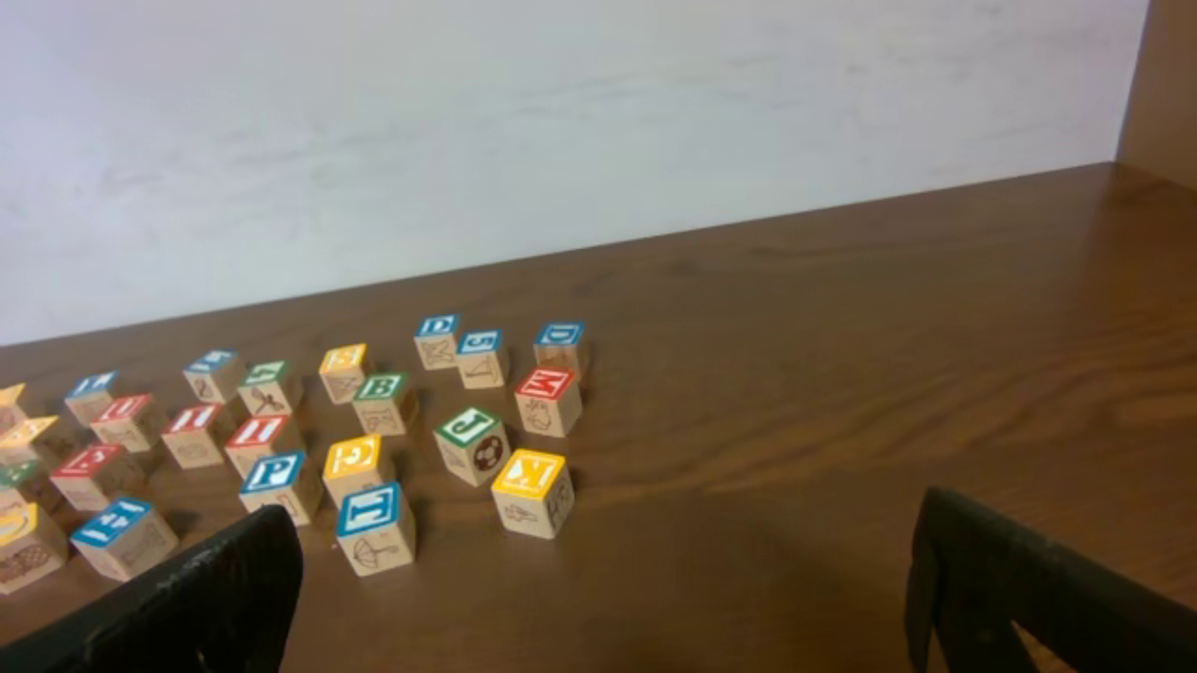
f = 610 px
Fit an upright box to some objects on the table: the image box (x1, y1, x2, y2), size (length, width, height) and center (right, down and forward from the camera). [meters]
- wooden alphabet block: [337, 482, 417, 576], [0.033, 0.028, 0.030], [-0.111, 0.099, 0.309] m
- wooden alphabet block: [492, 449, 574, 538], [0.031, 0.030, 0.030], [-0.032, 0.083, 0.314] m

